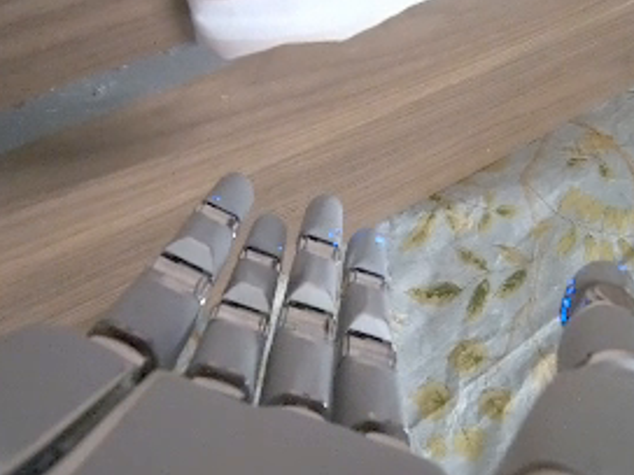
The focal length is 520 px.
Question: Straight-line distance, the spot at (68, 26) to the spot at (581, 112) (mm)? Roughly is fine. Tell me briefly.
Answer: 553 mm or so.

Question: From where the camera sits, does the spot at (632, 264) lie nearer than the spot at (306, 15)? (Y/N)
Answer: N

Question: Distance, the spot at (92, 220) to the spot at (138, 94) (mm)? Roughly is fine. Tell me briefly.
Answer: Best guess: 75 mm.

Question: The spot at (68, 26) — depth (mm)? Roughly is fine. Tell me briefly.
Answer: About 187 mm.

